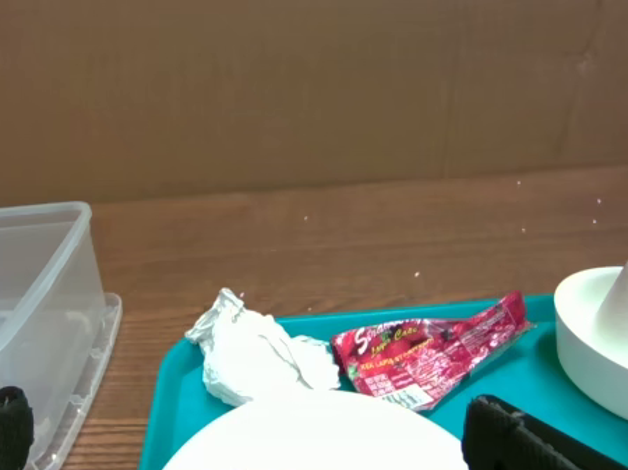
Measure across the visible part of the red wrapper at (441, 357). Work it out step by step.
Real size ~ 11.3 cm
Edges: (350, 379), (514, 340)
Size in pixels = sqrt((514 - 350)**2 + (379 - 340)**2) = 169 px
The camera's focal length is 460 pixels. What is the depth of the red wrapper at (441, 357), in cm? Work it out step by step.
Depth = focal length * real size / size in pixels = 460 * 11.3 / 169 = 30.8 cm
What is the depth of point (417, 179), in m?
0.598
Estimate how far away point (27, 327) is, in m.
0.248
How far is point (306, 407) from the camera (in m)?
0.269
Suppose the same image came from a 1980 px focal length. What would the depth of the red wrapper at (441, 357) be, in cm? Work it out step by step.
Depth = focal length * real size / size in pixels = 1980 * 11.3 / 169 = 132.4 cm
